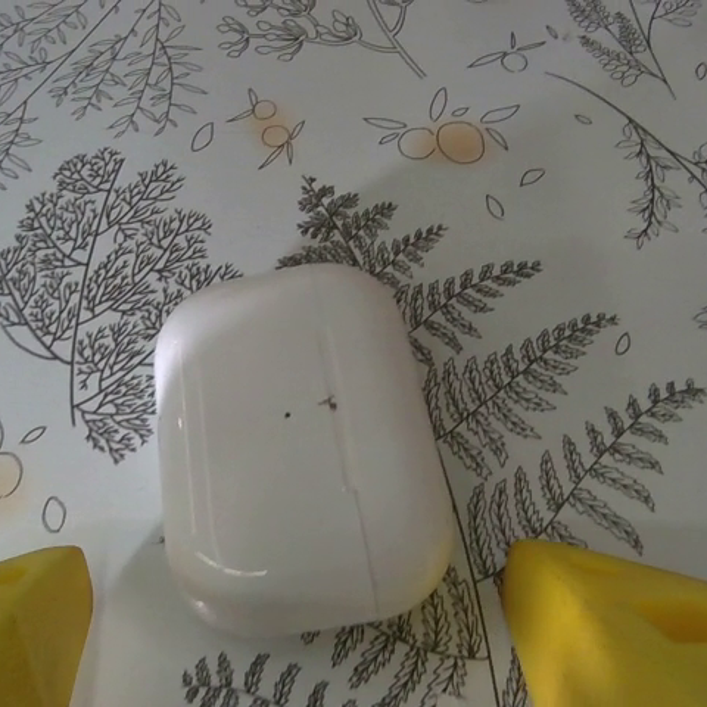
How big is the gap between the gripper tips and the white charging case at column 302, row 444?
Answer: 0.9 inches.
